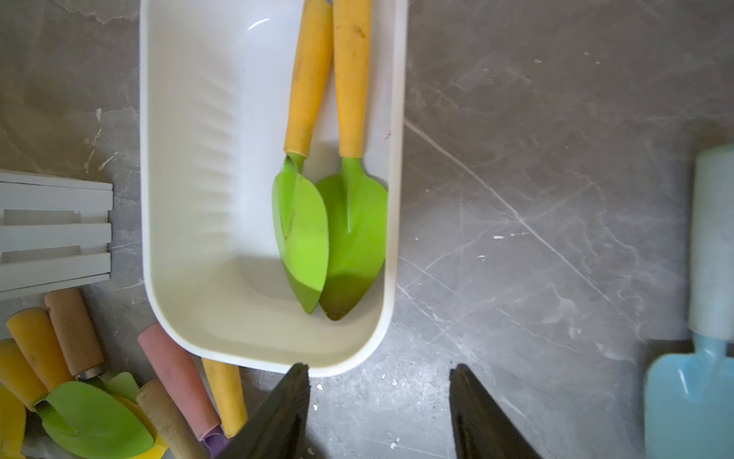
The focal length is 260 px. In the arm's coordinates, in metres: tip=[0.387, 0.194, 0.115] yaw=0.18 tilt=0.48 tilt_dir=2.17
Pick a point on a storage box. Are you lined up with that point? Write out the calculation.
Storage box: at (206, 179)
Spot straight below the gripper: (404, 297)
Offset right in the picture: about -0.146 m
Offset up in the picture: about 0.085 m
Picture right, in the arm's axes = (cos(yaw), sin(yaw)) = (cos(0.18), sin(0.18)) = (0.984, 0.179)
Picture up, in the arm's axes = (-sin(yaw), cos(yaw)) = (-0.179, 0.984)
Move = offset right * picture right + offset up * picture up = -0.146 * (0.984, 0.179) + 0.085 * (-0.179, 0.984) = (-0.159, 0.058) m
Target = tip + move = (0.387, 0.194) + (-0.159, 0.058) = (0.228, 0.252) m
Distance to move = sqrt((-0.159)^2 + 0.058^2) = 0.169 m
Lined up (within 0.02 m)? 0.169 >= 0.02, so no
